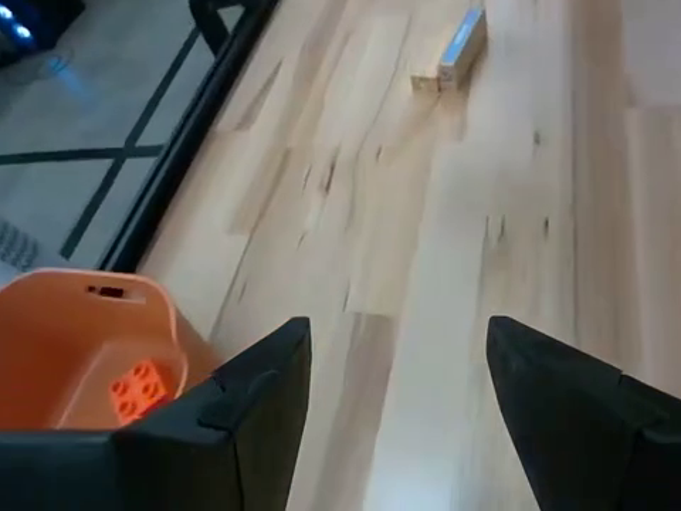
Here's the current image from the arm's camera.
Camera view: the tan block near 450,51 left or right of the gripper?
right
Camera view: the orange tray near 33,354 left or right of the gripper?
left
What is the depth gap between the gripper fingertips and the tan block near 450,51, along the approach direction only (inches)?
around 12.3 inches
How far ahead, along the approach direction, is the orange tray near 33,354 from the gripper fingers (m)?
around 0.164 metres
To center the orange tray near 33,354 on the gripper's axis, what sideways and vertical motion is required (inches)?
left 8.8 inches; down 4.2 inches
